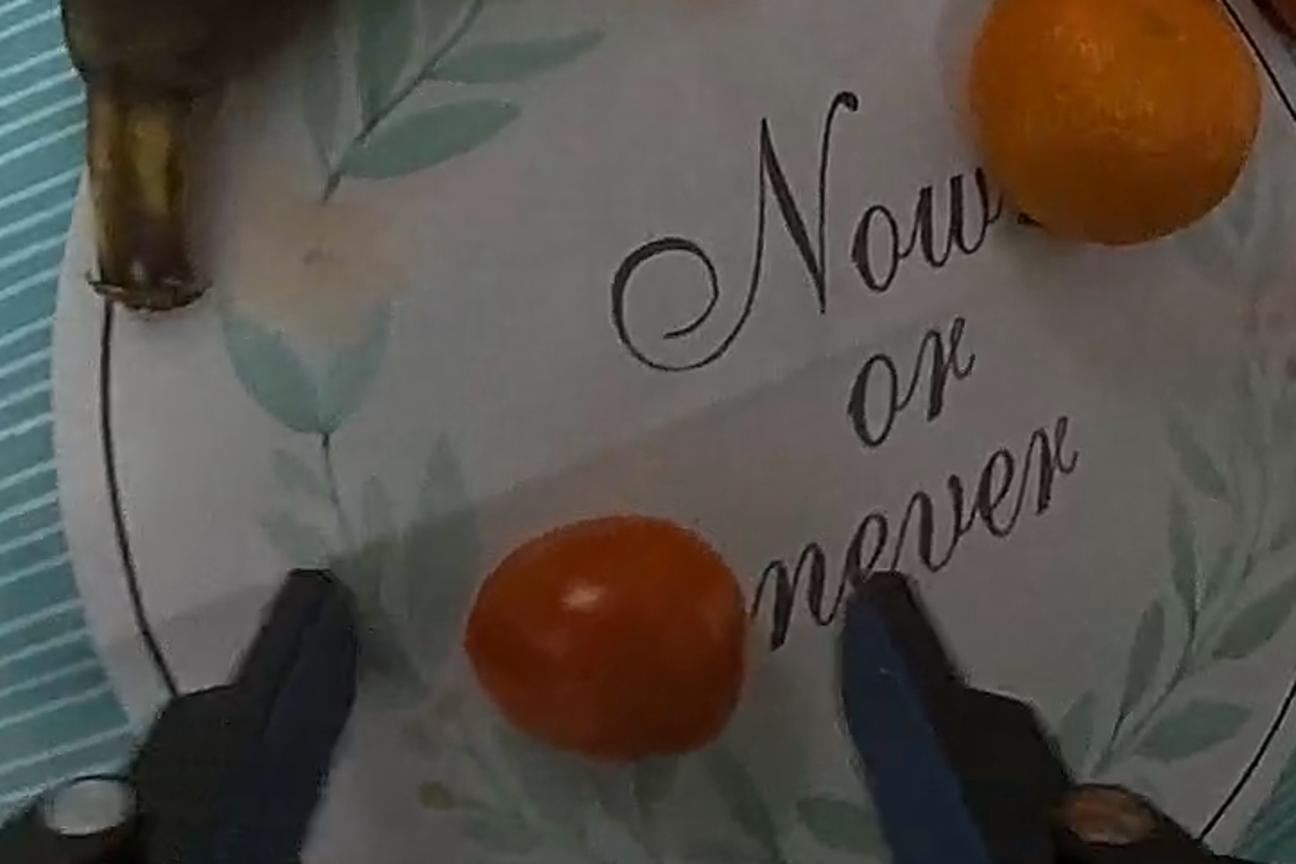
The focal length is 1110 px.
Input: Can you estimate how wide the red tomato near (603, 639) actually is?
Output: About 3.0 centimetres.
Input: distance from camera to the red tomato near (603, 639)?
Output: About 11.0 centimetres.
